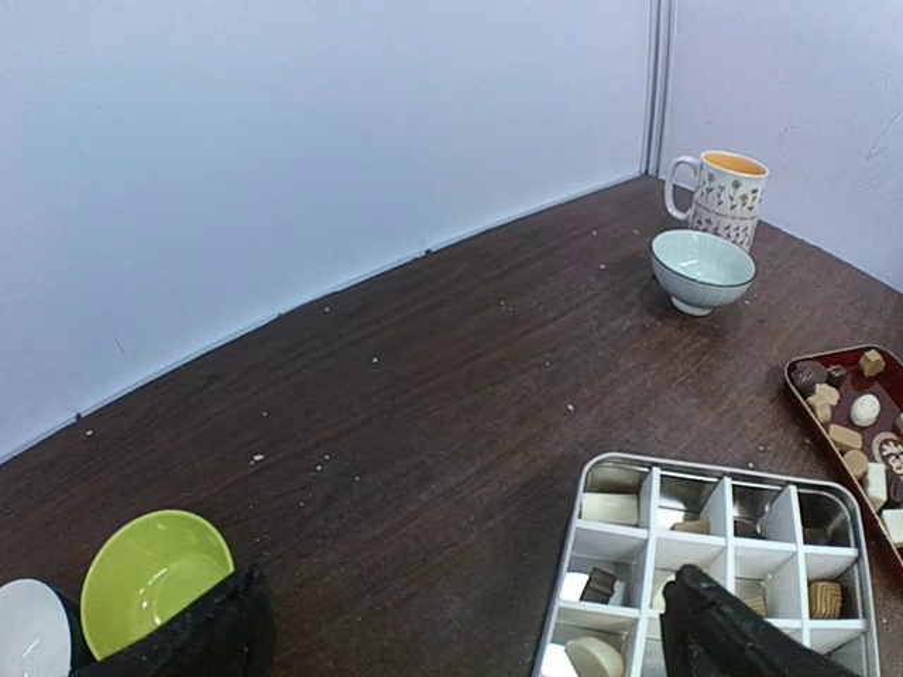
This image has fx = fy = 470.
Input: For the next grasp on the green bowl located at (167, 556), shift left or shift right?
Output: left
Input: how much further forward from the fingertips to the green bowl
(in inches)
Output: 4.4 in
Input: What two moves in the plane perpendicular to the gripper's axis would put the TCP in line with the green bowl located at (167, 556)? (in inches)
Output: left by 7.9 in and down by 5.6 in
